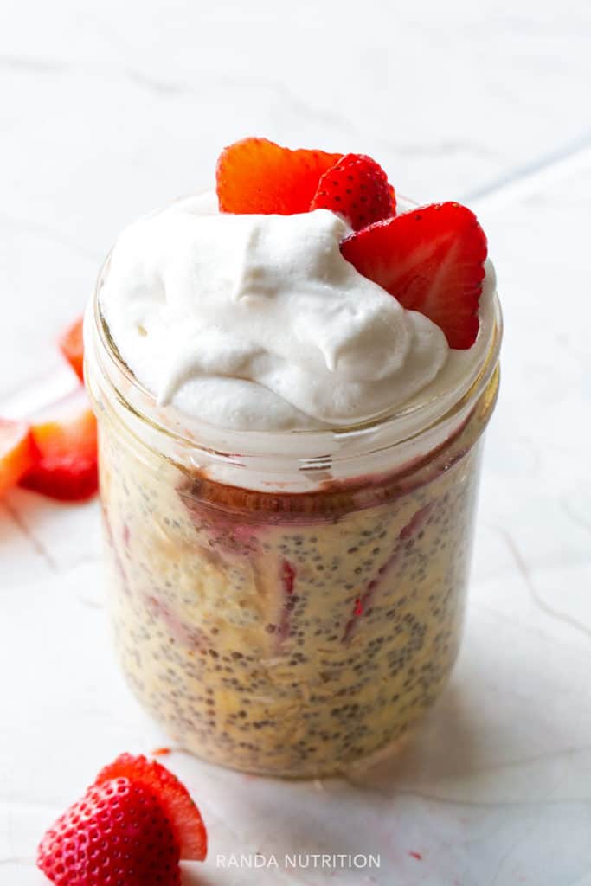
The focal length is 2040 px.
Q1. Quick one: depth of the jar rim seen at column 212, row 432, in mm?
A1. 422

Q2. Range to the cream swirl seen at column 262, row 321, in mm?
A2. 424

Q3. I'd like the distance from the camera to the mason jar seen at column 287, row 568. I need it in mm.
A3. 442

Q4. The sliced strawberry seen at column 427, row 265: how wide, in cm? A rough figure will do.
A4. 3

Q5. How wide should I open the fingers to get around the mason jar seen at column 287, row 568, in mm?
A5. 90

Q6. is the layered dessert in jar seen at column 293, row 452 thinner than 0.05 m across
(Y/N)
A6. N

